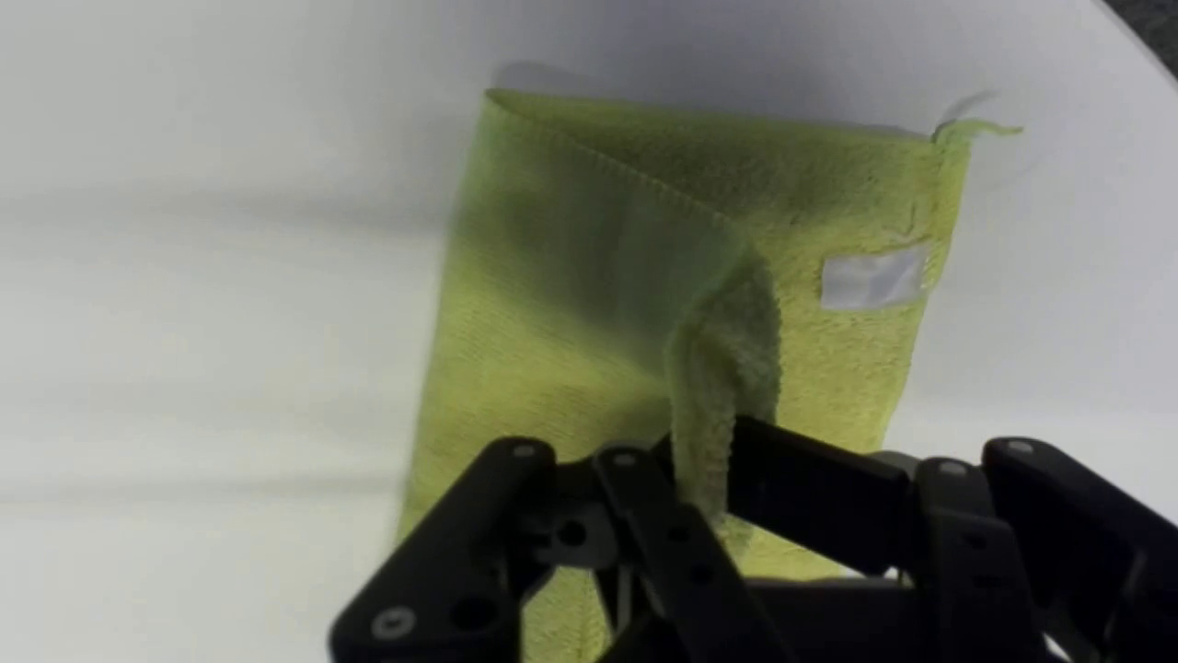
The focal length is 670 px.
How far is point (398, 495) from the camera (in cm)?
22.2
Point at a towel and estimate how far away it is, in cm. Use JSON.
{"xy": [660, 226], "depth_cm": 18.9}
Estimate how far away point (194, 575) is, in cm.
22.1
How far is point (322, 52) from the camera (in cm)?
17.0
